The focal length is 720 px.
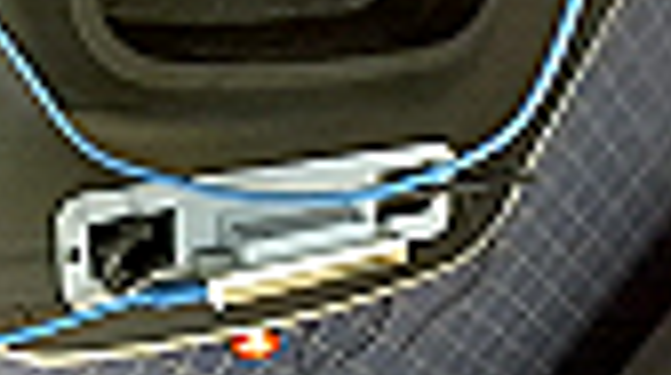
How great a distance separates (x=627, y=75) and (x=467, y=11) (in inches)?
31.25

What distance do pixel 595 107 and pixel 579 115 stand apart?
32mm

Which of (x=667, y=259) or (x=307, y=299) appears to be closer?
(x=307, y=299)

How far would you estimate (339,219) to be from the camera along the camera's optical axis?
351 millimetres

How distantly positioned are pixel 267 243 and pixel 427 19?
145mm

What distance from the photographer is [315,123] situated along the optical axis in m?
0.351

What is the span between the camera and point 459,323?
1.069 meters

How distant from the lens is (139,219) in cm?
30.6

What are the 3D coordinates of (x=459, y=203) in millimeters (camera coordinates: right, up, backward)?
(69, -9, -426)

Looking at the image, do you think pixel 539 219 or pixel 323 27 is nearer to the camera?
pixel 323 27

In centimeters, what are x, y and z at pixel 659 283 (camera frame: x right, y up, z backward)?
(56.4, -17.2, -136.0)

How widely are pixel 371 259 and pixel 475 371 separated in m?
0.838

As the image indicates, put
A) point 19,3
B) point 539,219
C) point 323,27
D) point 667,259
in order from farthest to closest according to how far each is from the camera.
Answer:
1. point 667,259
2. point 539,219
3. point 323,27
4. point 19,3

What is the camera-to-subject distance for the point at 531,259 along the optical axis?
43.85 inches

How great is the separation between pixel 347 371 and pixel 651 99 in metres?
0.601

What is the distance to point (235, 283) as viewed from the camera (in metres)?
0.308

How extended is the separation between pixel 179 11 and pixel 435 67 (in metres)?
0.135

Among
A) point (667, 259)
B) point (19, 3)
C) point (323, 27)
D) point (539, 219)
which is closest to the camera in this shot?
point (19, 3)

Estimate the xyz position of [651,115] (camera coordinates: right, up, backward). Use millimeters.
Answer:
(460, 105, -1149)

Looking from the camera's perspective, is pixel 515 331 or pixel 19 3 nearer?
pixel 19 3

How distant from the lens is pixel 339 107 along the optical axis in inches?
14.03

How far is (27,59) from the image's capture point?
261mm

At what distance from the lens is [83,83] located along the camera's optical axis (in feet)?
0.895
